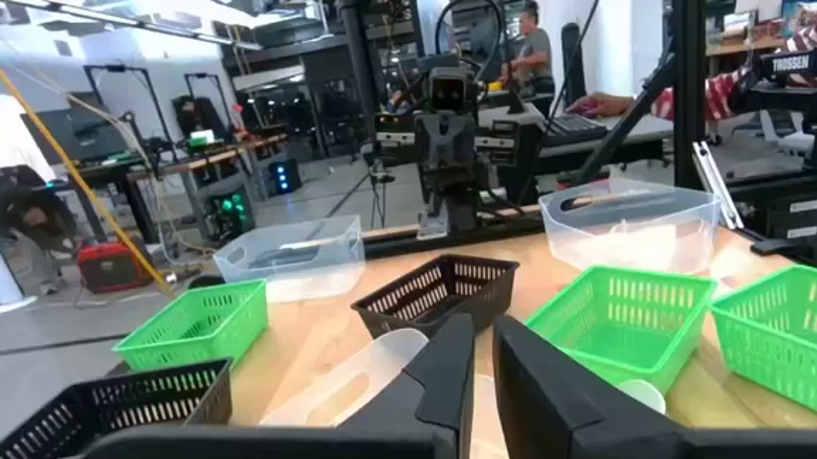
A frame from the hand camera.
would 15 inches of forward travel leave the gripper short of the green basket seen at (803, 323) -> no
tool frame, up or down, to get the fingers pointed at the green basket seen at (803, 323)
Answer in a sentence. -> In the gripper's frame, pointing straight at the green basket seen at (803, 323) requires the gripper to move down.
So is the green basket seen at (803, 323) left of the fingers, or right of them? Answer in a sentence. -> To bring the tool in line with the green basket seen at (803, 323), nudge it right.
